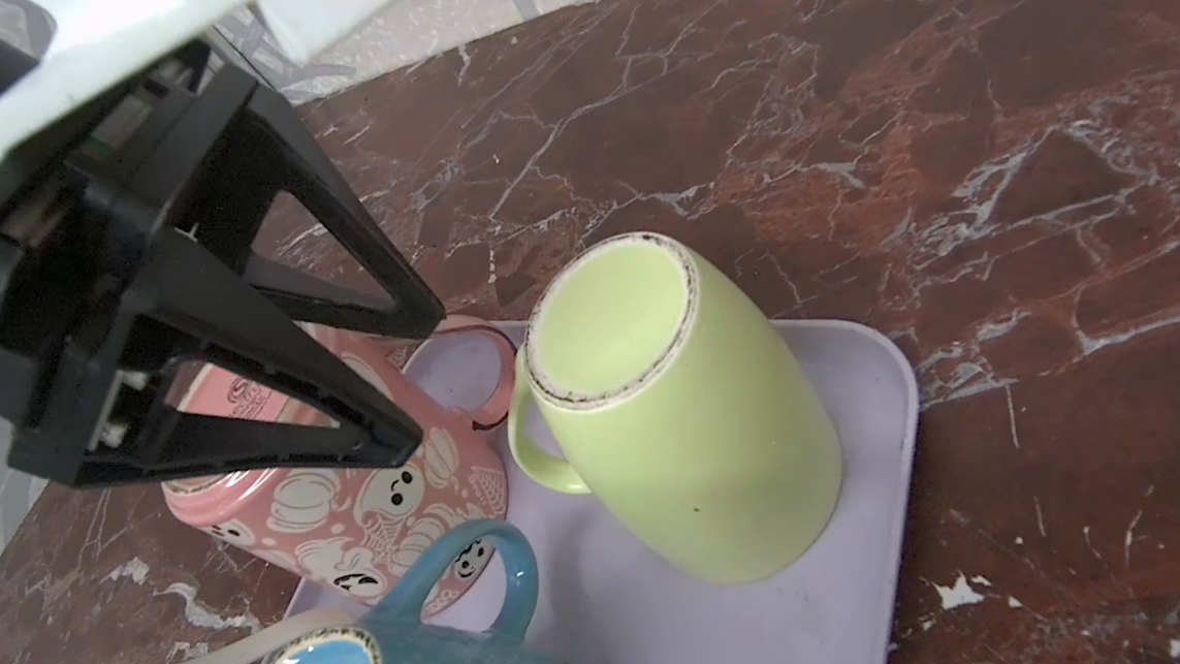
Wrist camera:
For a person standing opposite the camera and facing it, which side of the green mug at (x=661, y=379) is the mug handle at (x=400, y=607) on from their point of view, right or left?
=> Right.
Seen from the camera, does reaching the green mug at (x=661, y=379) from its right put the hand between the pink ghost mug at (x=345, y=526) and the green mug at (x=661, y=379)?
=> No.
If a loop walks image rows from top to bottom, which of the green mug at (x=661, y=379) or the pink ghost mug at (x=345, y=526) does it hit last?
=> The pink ghost mug.
